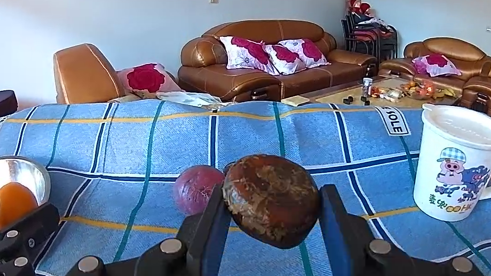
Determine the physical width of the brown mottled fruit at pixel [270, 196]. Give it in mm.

39 millimetres

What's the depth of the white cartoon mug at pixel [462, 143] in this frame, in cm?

20.3 centimetres

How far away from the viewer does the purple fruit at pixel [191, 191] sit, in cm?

23.2 centimetres

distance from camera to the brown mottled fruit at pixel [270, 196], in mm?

104 millimetres

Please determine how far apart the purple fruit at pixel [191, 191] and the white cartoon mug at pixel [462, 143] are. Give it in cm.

23.9 centimetres

